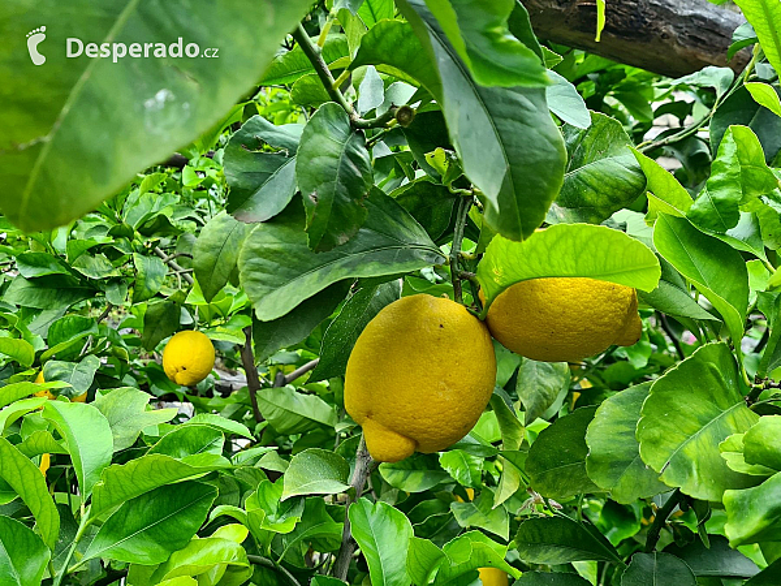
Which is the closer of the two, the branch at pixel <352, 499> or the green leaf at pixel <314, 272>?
The closer one is the green leaf.
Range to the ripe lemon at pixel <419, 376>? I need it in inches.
The ripe lemon at pixel <419, 376> sits about 17.0 inches away.
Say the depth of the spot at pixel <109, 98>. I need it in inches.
Roughly 9.4 inches.
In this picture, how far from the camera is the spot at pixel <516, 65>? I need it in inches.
Approximately 10.8 inches.
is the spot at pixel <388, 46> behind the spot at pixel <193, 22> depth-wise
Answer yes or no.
Yes.
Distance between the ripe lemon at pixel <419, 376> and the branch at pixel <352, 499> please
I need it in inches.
Approximately 6.8 inches.
